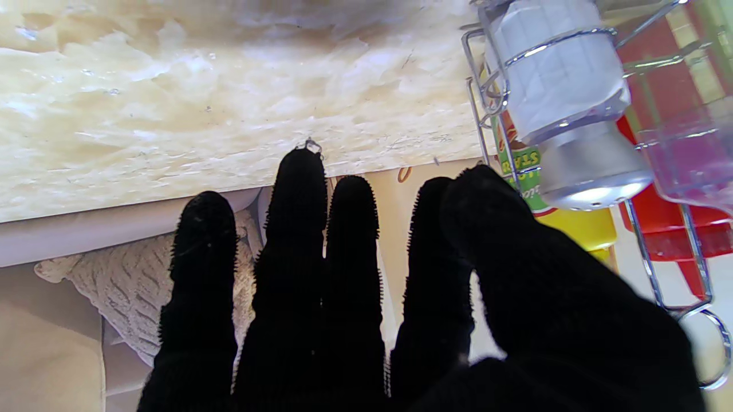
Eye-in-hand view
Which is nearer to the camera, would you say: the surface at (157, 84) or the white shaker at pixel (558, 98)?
the white shaker at pixel (558, 98)

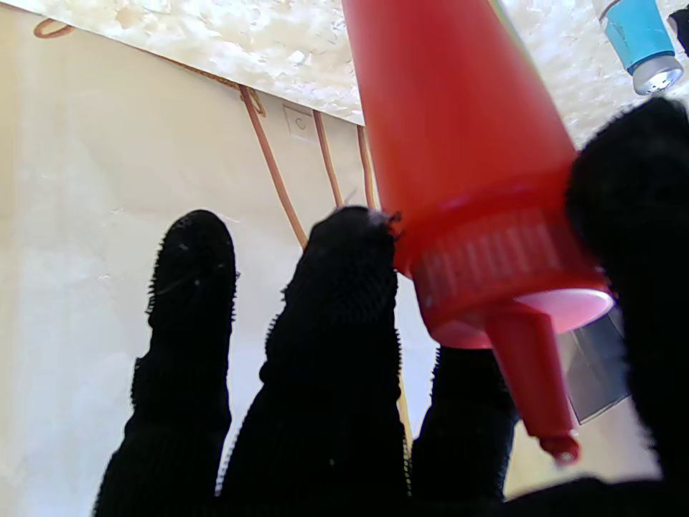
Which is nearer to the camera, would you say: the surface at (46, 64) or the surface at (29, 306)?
the surface at (29, 306)

